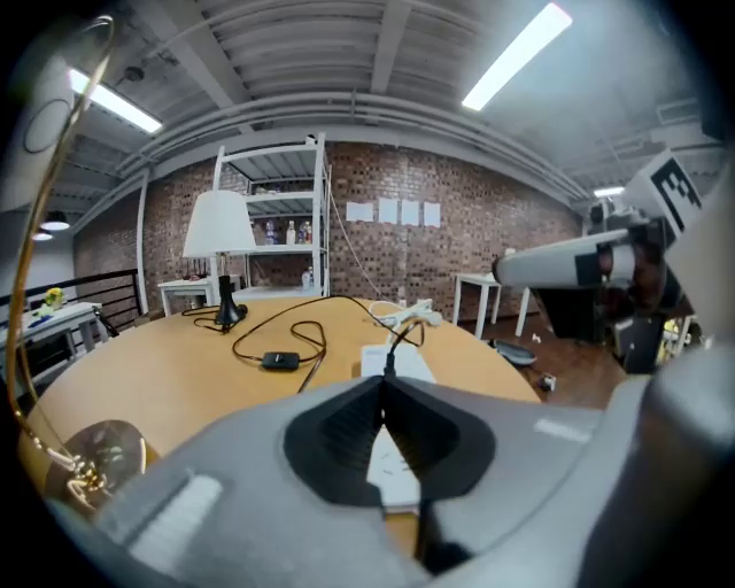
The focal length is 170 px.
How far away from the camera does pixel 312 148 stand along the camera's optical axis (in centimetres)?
103.6

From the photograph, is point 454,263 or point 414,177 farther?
point 454,263

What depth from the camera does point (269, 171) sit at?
4.291 ft

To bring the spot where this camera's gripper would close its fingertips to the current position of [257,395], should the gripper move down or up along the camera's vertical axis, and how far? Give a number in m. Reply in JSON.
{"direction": "down", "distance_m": 0.080}

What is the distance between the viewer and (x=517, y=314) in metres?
2.250

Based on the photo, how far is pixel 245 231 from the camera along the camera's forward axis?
1.230 feet

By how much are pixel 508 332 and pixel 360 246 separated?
2144 mm

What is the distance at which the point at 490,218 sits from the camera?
1.906 meters

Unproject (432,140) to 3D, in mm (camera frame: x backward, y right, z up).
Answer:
(-1608, 733, 1824)

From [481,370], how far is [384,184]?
1.936 metres

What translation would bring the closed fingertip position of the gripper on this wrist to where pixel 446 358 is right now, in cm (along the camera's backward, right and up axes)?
(-16.2, 12.1, -6.4)

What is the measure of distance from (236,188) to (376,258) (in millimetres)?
1786

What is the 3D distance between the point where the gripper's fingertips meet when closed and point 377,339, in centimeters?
25.1

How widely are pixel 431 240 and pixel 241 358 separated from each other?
78.28 inches

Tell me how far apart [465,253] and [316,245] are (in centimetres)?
175.1

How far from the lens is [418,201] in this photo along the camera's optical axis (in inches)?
69.21

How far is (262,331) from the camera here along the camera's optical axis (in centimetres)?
36.6

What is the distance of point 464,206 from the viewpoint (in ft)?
6.015

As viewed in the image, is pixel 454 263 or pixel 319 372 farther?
pixel 454 263

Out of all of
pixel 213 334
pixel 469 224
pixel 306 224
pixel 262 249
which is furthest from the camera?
pixel 469 224

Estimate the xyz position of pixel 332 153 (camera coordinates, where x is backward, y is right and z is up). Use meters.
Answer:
(-1.533, -0.420, 1.494)

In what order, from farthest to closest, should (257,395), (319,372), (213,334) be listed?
(213,334), (319,372), (257,395)

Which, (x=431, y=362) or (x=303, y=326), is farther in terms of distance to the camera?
(x=303, y=326)

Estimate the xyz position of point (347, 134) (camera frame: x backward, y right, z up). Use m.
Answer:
(-1.496, -0.266, 1.734)

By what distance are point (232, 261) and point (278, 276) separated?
0.596 m

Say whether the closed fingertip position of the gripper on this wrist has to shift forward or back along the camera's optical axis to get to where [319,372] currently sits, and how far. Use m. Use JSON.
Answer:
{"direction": "forward", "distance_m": 0.129}

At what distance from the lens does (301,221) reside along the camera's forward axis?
1.614 metres
